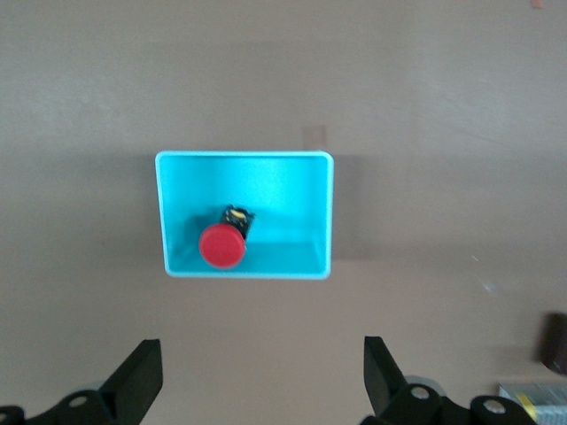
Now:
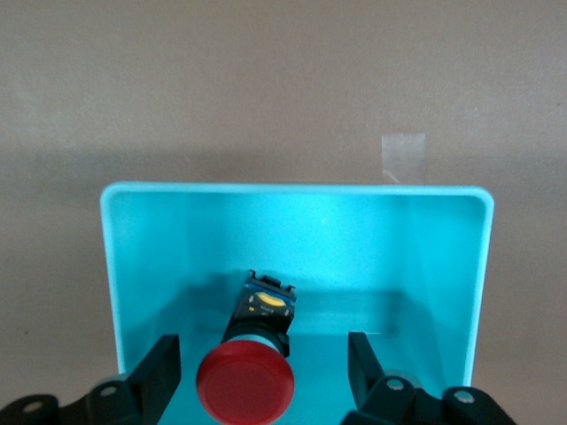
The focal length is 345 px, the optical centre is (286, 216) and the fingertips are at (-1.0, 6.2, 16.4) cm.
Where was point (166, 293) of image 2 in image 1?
[184, 215]
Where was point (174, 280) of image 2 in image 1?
[187, 207]
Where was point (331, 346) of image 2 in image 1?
[275, 248]
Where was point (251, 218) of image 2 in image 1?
[230, 174]
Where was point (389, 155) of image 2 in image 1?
[305, 137]
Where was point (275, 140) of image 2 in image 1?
[242, 130]
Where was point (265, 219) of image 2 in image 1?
[237, 174]
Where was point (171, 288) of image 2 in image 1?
[186, 213]
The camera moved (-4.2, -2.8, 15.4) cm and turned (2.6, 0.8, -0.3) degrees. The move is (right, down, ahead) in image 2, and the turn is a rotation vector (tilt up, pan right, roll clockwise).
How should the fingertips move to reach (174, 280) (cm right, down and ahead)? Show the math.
Same point in image 1: (187, 207)
Lens distortion: small
Corrected for the turn = (187, 207) rotated by (-2.6, -0.8, 0.3) degrees = (182, 222)
Shift in y = 222 - 280 = -58 px
Pixels from centre = 222 - 216 = 6 px
Depth = (focal length * move down - pixels from centre * move ahead) / shift = (345 * (-2.8) - 6 * 15.4) / (-58) = (-966 - 92.4) / (-58) = -1058.4 / (-58) = 18.2 cm
Right of the camera = (x - centre x) * depth / focal length = (174 - 286) * 18.2 / 345 = -5.9 cm
Down from the camera = (y - centre y) * depth / focal length = (280 - 216) * 18.2 / 345 = 3.4 cm
From the fingertips = (right, down, depth) - fingertips = (-5.9, 3.4, 18.2) - (-1.0, 6.2, 16.4) = (-4.9, -2.8, 1.8) cm
Between the fingers? no
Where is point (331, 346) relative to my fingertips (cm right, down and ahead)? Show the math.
Same point in image 1: (275, 248)
Lens distortion: small
Corrected for the turn = (275, 248) rotated by (-2.6, -0.8, 0.3) degrees = (270, 264)
Shift in y = 264 - 346 = -82 px
Pixels from centre = 264 - 216 = 48 px
Depth = (focal length * move down - pixels from centre * move ahead) / shift = (345 * (-2.8) - 48 * 15.4) / (-82) = (-966 - 739.2) / (-82) = -1705.2 / (-82) = 20.8 cm
Right of the camera = (x - centre x) * depth / focal length = (331 - 286) * 20.8 / 345 = 2.7 cm
Down from the camera = (y - centre y) * depth / focal length = (346 - 216) * 20.8 / 345 = 7.8 cm
From the fingertips = (right, down, depth) - fingertips = (2.7, 7.8, 20.8) - (-1.0, 6.2, 16.4) = (3.7, 1.6, 4.4) cm
Between the fingers? no
